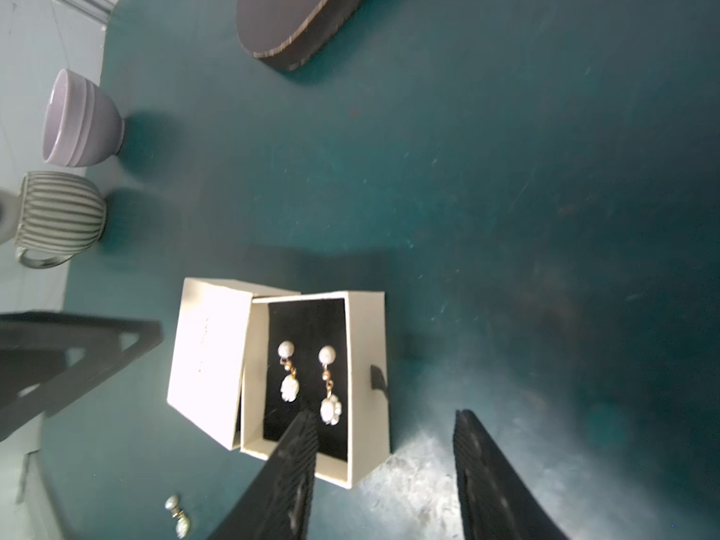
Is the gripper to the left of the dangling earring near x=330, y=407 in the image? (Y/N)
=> N
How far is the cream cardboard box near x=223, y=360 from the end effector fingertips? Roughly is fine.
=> 13 centimeters
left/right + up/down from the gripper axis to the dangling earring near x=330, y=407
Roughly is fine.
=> 2 centimeters left, 4 centimeters down
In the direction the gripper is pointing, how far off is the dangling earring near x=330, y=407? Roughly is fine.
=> 4 centimeters
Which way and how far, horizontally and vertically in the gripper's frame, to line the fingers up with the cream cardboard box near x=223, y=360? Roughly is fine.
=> 9 centimeters left, 5 centimeters down
